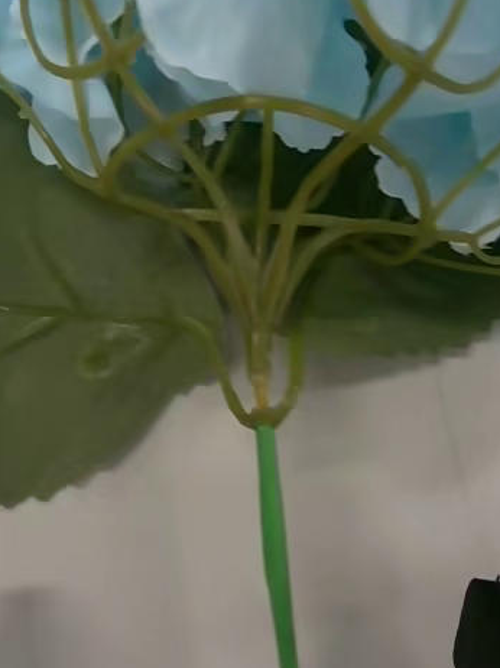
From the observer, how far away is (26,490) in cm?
12.0

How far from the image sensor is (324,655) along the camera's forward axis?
0.402ft

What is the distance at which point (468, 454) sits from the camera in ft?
0.432

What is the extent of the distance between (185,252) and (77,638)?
0.085m

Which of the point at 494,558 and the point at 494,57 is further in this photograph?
the point at 494,558

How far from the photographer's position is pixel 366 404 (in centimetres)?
13.1

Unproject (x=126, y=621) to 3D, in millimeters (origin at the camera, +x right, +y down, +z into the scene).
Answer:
(-26, 60, 120)

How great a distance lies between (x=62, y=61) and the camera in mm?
93

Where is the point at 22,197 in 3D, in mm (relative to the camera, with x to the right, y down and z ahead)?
(-48, -29, 117)

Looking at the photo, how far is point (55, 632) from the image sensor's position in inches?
4.64

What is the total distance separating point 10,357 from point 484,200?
9.7 centimetres

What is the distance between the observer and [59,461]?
0.397 feet

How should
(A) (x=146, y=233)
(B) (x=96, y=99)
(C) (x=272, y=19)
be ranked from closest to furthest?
(C) (x=272, y=19) < (B) (x=96, y=99) < (A) (x=146, y=233)

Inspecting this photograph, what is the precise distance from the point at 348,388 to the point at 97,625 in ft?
0.244

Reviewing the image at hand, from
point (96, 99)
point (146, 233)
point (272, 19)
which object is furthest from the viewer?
point (146, 233)

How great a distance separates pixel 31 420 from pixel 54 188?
0.163ft

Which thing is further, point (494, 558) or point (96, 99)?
point (494, 558)

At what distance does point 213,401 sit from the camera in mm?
128

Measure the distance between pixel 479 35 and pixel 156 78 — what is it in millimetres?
48

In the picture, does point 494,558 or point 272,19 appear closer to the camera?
point 272,19

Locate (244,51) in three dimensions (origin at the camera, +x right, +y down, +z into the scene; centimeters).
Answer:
(-0.1, -3.6, 7.1)

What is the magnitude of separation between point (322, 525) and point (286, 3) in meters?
0.101

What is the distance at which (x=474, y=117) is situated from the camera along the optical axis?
0.094m
